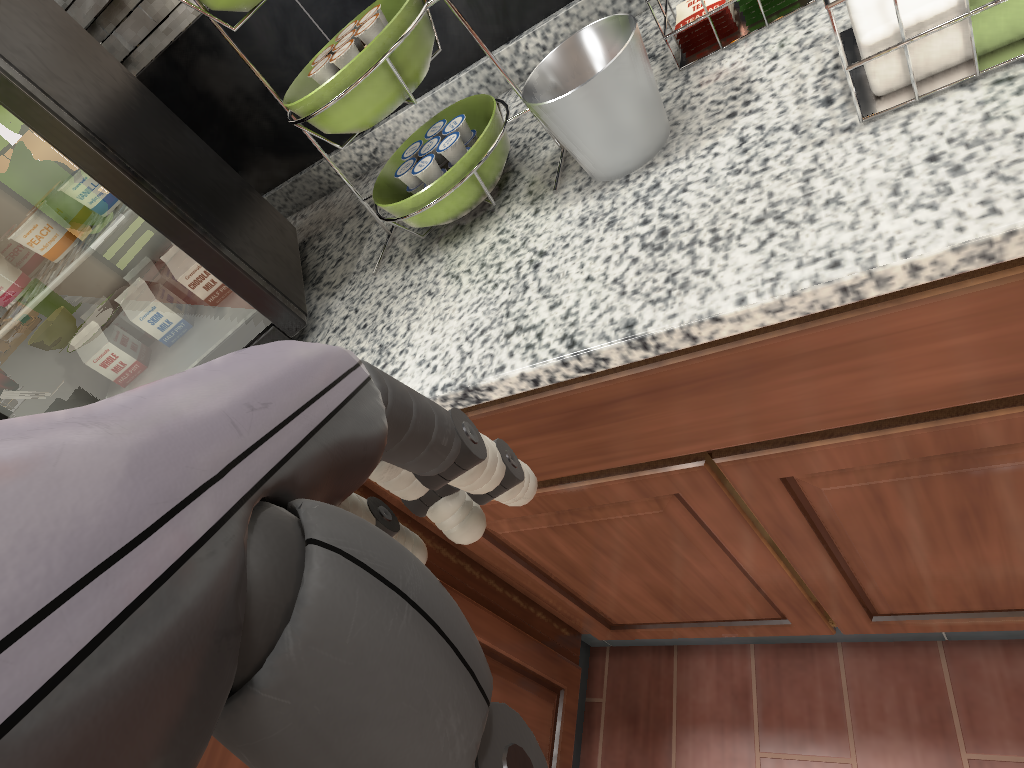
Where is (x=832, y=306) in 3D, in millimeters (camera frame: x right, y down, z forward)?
(236, -57, 483)

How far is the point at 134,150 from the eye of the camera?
0.813 meters

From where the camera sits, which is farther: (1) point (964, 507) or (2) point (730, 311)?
(1) point (964, 507)

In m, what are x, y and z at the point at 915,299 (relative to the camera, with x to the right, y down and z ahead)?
(0.303, -0.063, 0.492)

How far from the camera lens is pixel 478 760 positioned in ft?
0.279

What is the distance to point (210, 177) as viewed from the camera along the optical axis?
0.996 m

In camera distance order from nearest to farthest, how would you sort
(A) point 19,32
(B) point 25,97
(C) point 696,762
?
(B) point 25,97, (A) point 19,32, (C) point 696,762

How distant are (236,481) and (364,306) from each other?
2.747 feet

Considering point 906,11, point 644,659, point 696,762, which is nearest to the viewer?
point 906,11

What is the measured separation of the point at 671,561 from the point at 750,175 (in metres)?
0.561

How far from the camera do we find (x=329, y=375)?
10.8cm

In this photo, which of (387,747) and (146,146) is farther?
(146,146)

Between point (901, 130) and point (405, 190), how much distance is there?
2.017 ft

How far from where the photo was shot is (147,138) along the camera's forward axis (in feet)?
2.890

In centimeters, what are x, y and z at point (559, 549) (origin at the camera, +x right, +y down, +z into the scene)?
(7.0, 24.3, 96.4)

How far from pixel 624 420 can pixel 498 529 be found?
1.159 ft

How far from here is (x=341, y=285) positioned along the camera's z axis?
3.192 ft

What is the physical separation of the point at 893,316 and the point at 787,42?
341mm

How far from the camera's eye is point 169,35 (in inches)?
42.86

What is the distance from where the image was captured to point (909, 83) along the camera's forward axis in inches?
20.57

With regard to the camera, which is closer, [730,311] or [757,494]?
[730,311]

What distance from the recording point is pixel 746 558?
0.883 m

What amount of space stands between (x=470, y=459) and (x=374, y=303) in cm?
74.1
